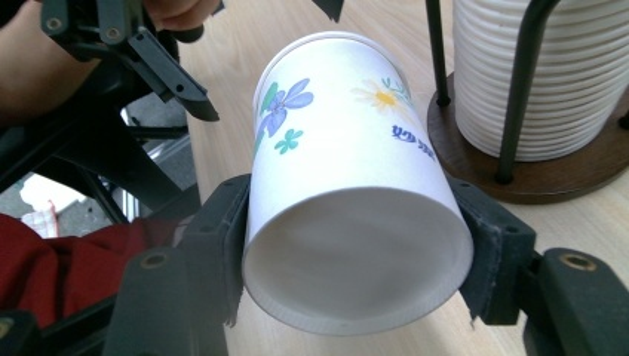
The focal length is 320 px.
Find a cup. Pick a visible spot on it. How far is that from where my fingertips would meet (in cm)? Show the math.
Where the fingertips would meet: pixel (339, 196), depth ≈ 11.2 cm
Cup: pixel (349, 200), depth ≈ 5.7 cm
Forward = object depth - fingertip depth = 5.7 - 11.2 = -5.5 cm
Right of the fingertips ≈ -0.3 cm
Down from the fingertips ≈ -0.2 cm
Distance = √(forward² + right² + down²) = √((-5.5)² + (-0.3)² + (-0.2)²) = 5.5 cm
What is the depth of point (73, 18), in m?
0.13
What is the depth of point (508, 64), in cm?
12.5
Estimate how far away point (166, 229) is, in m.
0.38
